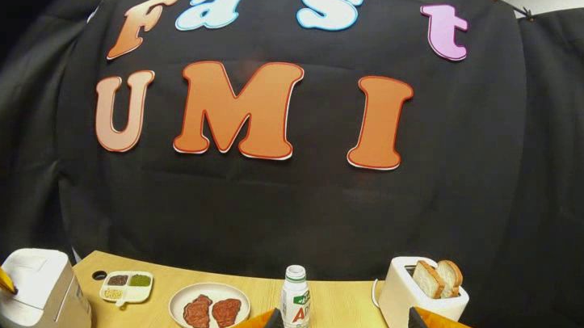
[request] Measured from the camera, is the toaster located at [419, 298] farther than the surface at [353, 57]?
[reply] No.
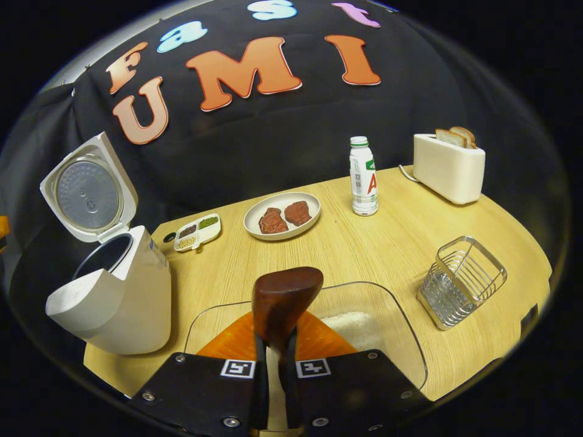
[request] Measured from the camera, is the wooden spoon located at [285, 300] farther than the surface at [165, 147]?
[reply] No.
